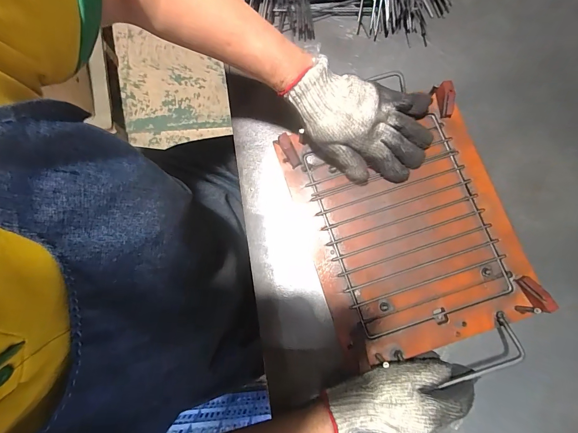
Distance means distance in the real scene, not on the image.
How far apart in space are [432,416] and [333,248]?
0.640 feet

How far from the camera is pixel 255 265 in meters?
0.405

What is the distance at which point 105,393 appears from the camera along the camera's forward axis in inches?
7.73

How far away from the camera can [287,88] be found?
332 millimetres

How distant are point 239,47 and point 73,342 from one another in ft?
0.911

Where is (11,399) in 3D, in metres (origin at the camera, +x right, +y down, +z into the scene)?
(-0.139, 0.091, 0.155)

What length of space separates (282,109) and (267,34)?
0.406ft

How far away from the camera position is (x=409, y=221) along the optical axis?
393 millimetres

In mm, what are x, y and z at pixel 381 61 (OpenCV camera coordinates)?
(133, -222, 446)

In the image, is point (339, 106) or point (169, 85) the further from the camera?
point (169, 85)

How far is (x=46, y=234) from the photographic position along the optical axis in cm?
17.2

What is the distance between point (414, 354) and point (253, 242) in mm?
236

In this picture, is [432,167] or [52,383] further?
[432,167]

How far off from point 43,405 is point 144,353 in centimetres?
6.1

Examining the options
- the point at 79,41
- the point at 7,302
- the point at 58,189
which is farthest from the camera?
the point at 79,41

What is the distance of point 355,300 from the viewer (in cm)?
37.8

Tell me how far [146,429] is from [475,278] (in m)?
0.371

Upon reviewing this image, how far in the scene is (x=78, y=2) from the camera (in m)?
0.216

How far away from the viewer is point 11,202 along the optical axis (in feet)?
0.518

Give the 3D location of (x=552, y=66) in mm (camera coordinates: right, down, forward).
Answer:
(384, -220, 454)

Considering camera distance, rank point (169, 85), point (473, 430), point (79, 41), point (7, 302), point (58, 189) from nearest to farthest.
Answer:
point (7, 302) < point (58, 189) < point (79, 41) < point (473, 430) < point (169, 85)

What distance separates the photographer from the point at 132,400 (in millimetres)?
216

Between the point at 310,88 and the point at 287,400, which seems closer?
the point at 310,88
